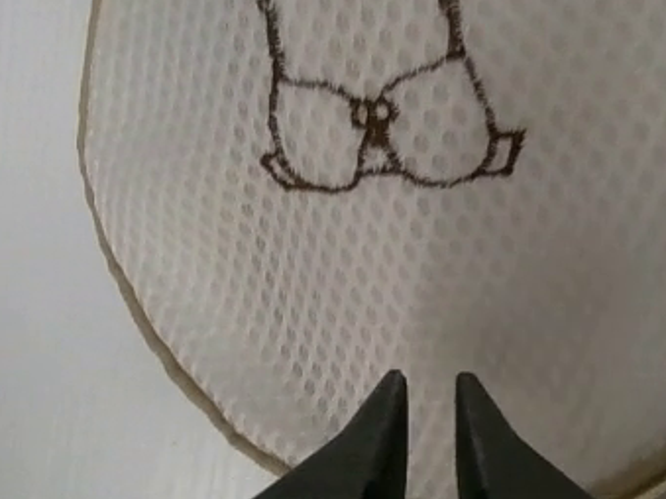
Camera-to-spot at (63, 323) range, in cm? 24.8 cm
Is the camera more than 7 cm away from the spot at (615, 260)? yes
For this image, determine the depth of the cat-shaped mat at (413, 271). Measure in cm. not in view
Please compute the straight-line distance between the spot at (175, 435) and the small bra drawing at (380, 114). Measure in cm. 13.5 cm
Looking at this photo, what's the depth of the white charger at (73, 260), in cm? white charger not visible
